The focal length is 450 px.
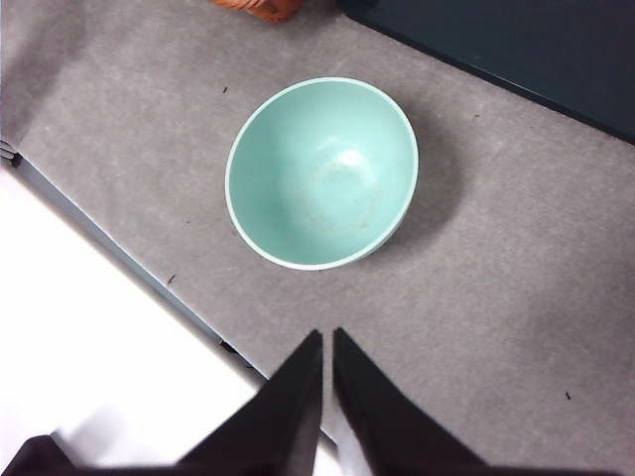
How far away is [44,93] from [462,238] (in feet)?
1.32

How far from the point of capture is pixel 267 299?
1.034ft

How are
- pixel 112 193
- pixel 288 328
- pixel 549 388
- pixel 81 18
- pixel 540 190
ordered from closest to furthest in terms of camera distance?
pixel 549 388, pixel 540 190, pixel 288 328, pixel 112 193, pixel 81 18

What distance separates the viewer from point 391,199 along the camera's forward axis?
289 mm

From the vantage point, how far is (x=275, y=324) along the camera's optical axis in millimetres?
309

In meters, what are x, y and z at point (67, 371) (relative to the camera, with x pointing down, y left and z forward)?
(0.105, 0.200, 0.349)

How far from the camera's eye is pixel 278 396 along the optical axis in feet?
0.28

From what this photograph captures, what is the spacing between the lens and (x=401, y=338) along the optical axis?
28.3cm

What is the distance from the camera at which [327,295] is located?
0.30 metres

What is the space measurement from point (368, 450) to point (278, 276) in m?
0.25

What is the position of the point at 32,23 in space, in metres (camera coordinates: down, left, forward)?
(-0.218, 0.298, 0.453)

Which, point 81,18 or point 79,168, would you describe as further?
point 81,18

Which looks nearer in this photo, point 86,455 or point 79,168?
point 86,455

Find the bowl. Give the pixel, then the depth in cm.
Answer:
(322, 174), 31.9 cm

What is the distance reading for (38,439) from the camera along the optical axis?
337 mm

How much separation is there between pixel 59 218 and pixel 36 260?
40 millimetres

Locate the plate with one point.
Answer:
(536, 50)

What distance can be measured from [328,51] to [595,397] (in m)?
0.29

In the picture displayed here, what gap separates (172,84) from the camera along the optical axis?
15.04 inches
